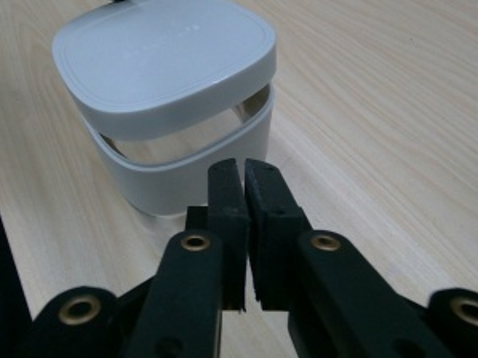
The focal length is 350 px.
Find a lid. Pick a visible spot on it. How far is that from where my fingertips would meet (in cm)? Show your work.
Where the fingertips would meet: at (238, 186), depth ~ 11.2 cm
Lid: at (165, 56), depth ~ 12.0 cm
Ahead = object depth - fingertip depth = 12.0 - 11.2 = 0.8 cm
Right of the fingertips ~ -2.4 cm
Down from the fingertips ~ -4.4 cm
Total distance = sqrt(ahead**2 + right**2 + down**2) = sqrt(0.8**2 + (-2.4)**2 + (-4.4)**2) = 5.1 cm
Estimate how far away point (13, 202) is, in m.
0.231
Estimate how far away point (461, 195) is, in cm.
22.3
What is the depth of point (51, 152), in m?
0.253
